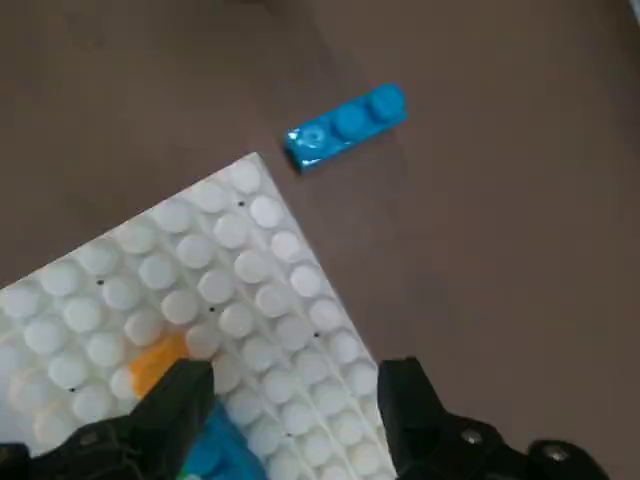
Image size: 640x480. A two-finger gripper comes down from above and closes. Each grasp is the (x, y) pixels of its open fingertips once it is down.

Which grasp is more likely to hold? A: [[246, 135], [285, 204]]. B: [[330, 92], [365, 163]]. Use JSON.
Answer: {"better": "B", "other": "misses"}

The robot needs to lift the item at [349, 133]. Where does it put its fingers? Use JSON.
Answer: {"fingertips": [[328, 102], [357, 159]]}

